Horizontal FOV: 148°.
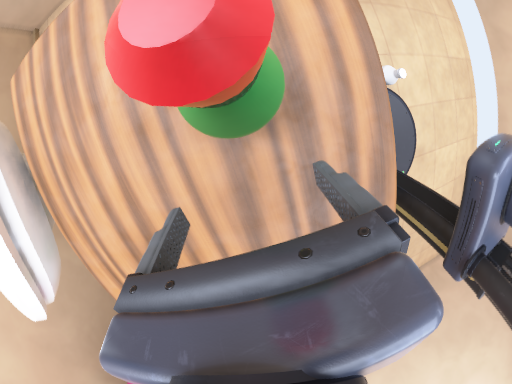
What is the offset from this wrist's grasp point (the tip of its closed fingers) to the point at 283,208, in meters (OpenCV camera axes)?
(0.041, 0.017, 0.089)

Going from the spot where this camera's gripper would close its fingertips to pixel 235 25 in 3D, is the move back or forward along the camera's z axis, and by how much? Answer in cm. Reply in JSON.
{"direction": "back", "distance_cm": 13.4}

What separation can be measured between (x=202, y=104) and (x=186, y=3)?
0.023 metres

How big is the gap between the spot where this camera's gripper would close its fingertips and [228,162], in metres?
0.076

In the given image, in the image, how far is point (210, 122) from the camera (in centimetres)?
9.9

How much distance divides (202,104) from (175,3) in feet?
0.077

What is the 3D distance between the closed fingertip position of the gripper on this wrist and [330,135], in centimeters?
12.7

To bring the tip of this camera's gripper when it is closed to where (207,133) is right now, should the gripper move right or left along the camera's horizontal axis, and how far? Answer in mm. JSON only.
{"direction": "left", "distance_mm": 24}

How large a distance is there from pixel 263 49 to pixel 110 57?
1.11 inches

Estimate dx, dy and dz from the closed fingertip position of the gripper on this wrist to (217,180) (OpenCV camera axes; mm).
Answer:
(-37, -16, 71)

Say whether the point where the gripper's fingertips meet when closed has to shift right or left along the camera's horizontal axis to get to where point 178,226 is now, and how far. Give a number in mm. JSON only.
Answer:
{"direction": "left", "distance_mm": 52}

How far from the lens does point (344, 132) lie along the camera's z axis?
0.687ft

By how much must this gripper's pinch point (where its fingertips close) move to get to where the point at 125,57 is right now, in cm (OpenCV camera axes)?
(-1.4, -2.5, -13.4)

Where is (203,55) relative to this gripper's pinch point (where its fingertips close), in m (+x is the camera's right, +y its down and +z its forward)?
(-0.001, -0.023, -0.132)

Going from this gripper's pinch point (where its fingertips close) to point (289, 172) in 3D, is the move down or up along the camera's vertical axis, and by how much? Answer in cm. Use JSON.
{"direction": "up", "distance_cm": 2.6}

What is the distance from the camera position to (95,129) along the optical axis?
0.621 feet

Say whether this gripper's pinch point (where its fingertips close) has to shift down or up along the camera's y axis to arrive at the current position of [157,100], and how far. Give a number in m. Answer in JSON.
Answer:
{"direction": "up", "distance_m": 0.019}

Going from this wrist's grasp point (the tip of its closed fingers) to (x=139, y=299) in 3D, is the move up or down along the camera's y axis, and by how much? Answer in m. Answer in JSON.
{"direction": "down", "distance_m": 0.039}

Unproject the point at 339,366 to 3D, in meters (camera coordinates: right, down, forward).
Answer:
(0.018, 0.037, 0.028)

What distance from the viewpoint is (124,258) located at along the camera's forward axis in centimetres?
27.3
